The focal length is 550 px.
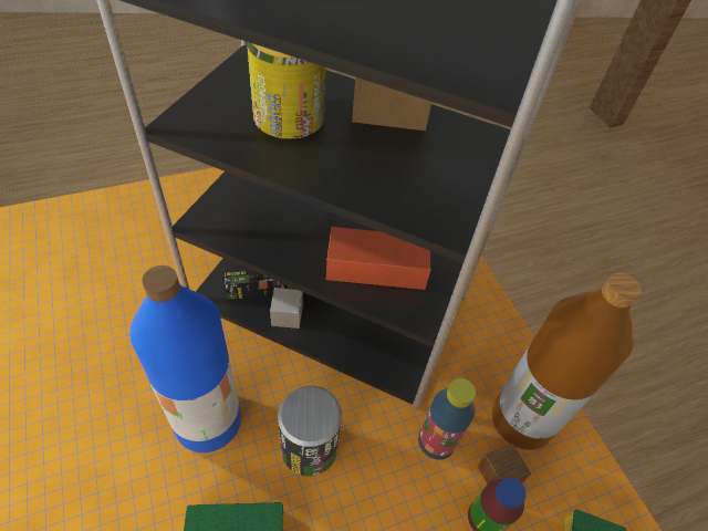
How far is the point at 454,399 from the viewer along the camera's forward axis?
2.000ft

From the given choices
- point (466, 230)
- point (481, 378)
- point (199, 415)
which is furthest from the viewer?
point (481, 378)

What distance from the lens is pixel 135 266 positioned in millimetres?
880

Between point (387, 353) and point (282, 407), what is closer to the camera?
point (282, 407)

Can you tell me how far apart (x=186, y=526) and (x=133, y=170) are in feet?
5.46

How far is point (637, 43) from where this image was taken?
215.4 cm

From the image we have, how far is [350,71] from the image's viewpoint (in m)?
0.42

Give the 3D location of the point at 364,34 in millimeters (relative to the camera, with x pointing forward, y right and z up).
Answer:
(442, 8, 186)

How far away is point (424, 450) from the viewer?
71.8 cm

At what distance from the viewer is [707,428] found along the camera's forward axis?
153.3 cm

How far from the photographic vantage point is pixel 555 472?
71.7 cm

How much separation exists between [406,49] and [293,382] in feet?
1.62

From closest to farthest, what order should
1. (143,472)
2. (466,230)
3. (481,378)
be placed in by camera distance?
1. (466,230)
2. (143,472)
3. (481,378)

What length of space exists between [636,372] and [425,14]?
4.912ft

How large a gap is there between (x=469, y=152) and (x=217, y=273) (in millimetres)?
454

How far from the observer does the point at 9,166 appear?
198.9 centimetres

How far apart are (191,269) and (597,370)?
61.3 cm

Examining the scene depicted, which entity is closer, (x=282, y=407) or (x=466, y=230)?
(x=466, y=230)

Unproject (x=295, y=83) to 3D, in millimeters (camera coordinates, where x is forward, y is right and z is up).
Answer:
(539, -57, 179)

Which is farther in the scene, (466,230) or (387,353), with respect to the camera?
(387,353)

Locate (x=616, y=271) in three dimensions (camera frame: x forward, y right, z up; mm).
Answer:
(1875, 899, -21)

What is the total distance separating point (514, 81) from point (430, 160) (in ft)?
0.60

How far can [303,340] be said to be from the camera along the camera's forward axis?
31.59 inches
